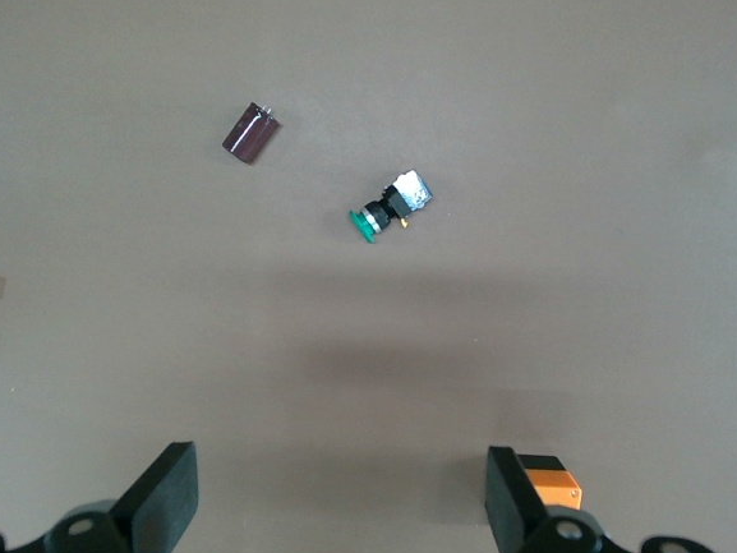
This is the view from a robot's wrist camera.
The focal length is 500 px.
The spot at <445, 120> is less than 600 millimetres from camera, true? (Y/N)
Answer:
Y
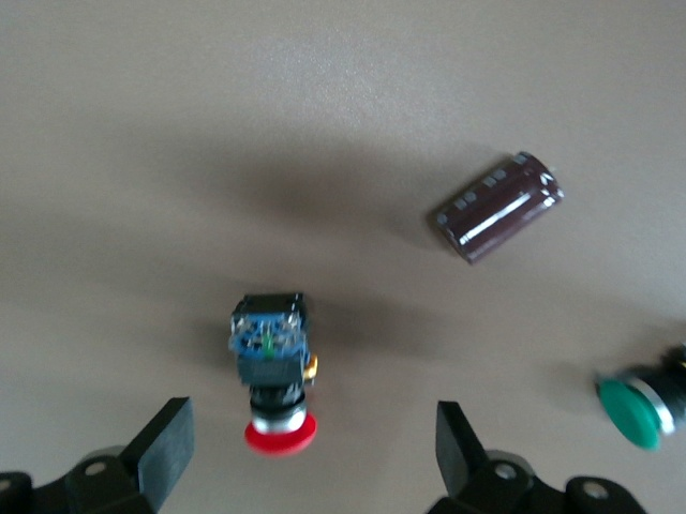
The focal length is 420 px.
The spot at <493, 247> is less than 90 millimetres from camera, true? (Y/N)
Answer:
N
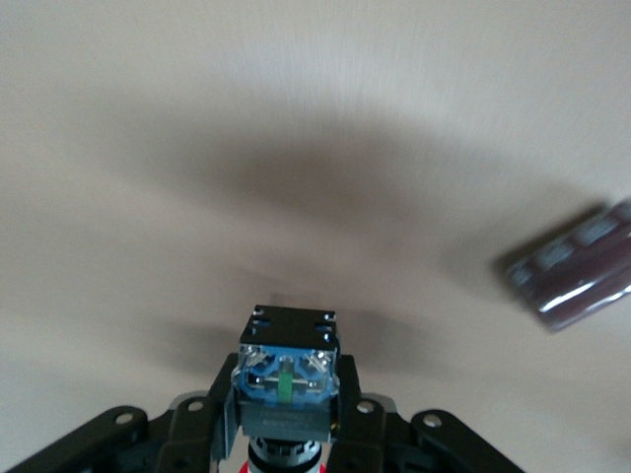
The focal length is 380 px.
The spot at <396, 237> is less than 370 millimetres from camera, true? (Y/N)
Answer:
Y
